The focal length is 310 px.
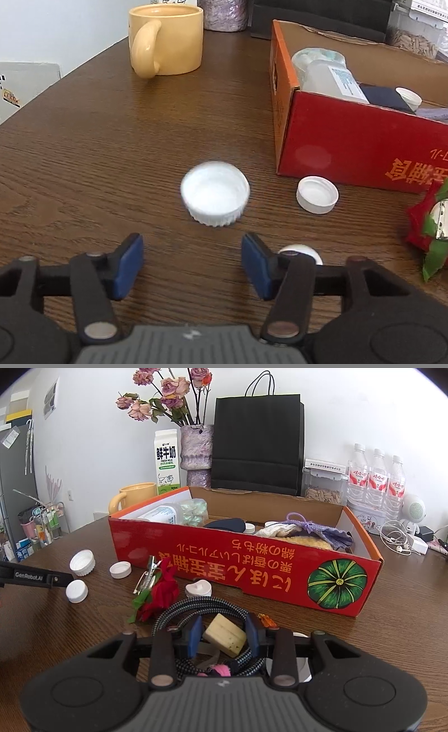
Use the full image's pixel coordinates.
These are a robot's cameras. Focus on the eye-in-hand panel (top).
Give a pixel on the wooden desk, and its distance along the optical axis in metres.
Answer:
(70,156), 0.233 metres

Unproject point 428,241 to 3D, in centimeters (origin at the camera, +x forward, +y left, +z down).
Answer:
(17.4, -13.8, 4.1)

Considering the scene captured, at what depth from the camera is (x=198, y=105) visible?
0.312 metres

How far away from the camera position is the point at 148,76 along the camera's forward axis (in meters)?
0.327

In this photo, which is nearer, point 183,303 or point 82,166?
point 183,303

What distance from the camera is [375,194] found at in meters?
0.228

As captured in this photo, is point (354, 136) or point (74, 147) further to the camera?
point (74, 147)

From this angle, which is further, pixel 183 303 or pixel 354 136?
pixel 354 136

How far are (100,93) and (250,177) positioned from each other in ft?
0.670

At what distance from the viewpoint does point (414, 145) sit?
7.81 inches

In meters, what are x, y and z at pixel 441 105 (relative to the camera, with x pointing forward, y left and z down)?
(0.394, -0.350, -0.113)

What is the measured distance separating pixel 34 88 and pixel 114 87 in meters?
0.739

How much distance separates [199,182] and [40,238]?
108 mm

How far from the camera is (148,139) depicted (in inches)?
10.15

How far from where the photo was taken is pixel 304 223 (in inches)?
7.93

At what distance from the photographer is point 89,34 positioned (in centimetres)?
70.8

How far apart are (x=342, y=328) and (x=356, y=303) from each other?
0.042 feet

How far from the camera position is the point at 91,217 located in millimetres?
189
